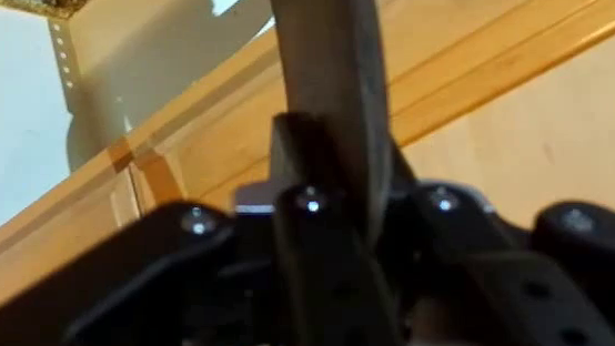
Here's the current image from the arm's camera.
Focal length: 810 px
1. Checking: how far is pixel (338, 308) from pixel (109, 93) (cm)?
82.8 cm.
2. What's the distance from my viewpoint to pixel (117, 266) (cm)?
10.7 cm.
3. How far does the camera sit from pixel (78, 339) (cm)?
9.3 cm.
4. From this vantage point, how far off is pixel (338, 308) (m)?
0.096 m.
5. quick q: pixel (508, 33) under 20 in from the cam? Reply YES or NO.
YES.
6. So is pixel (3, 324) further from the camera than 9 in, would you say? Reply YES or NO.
NO.
